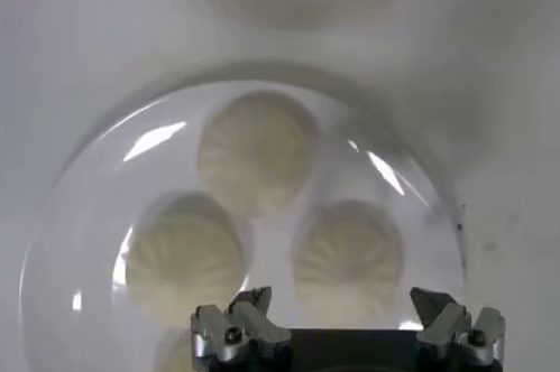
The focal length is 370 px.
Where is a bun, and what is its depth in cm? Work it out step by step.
Position in the image: (256, 151)
Edges: (220, 203), (295, 100)
Size in the image = sqrt((295 - 220)^2 + (203 - 100)^2) = 127 px
True size: about 9.2 cm
Distance from the camera = focal length * true size / size in the image = 370 * 9.2 / 127 = 26.8 cm
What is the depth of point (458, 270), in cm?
28.1
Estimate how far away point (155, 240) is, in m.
0.266
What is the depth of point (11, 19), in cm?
26.4
